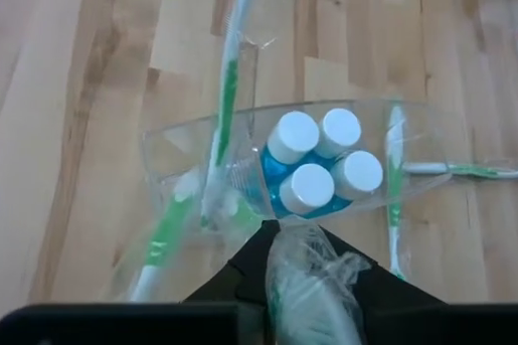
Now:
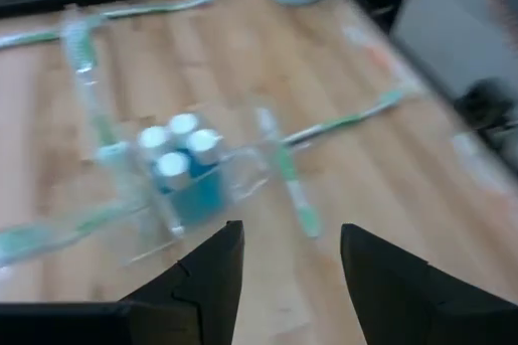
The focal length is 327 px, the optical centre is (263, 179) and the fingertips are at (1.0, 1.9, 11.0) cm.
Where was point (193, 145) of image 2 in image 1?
[349, 173]
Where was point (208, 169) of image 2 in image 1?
[342, 205]
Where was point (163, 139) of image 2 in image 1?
[312, 146]
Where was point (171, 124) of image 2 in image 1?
[326, 118]
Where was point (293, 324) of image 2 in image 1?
out of view
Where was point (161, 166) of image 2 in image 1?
[297, 188]
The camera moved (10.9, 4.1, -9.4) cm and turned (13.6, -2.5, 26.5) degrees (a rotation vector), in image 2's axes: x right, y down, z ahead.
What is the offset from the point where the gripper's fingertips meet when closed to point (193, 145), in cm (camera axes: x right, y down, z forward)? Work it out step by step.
Same point in image 1: (349, 173)
Lens distortion: small
Corrected for the turn = (349, 173) rotated by (-13.6, 2.5, -26.5) degrees = (371, 207)
Parallax in x = 371 - 193 = 178 px
Pixels from centre = 371 - 263 = 108 px
Depth = (focal length * move right - pixels from centre * move ahead) / parallax = (327 * 10.9 - 108 * (-9.4)) / 178 = (3564.3 - (-1015.2)) / 178 = 4579.5 / 178 = 25.7 cm
Right of the camera = (x - centre x) * depth / focal length = (193 - 263) * 25.7 / 327 = -5.5 cm
Down from the camera = (y - centre y) * depth / focal length = (145 - 179) * 25.7 / 327 = -2.7 cm
From the fingertips = (right, down, depth) - fingertips = (-5.5, -2.7, 25.7) - (1.0, 1.9, 11.0) = (-6.5, -4.6, 14.7) cm
Would closing now pinch that exact spot? no
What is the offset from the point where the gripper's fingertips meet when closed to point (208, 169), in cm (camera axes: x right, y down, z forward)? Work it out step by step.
Same point in image 1: (342, 205)
Lens distortion: small
Corrected for the turn = (342, 205) rotated by (-13.6, 2.5, -26.5) degrees = (381, 240)
Parallax in x = 381 - 208 = 173 px
Pixels from centre = 381 - 263 = 118 px
Depth = (focal length * move right - pixels from centre * move ahead) / parallax = (327 * 10.9 - 118 * (-9.4)) / 173 = (3564.3 - (-1109.2)) / 173 = 4673.5 / 173 = 27.0 cm
Right of the camera = (x - centre x) * depth / focal length = (208 - 263) * 27.0 / 327 = -4.5 cm
Down from the camera = (y - centre y) * depth / focal length = (169 - 179) * 27.0 / 327 = -0.8 cm
From the fingertips = (right, down, depth) - fingertips = (-4.5, -0.8, 27.0) - (1.0, 1.9, 11.0) = (-5.5, -2.7, 16.0) cm
Would closing now pinch that exact spot? no
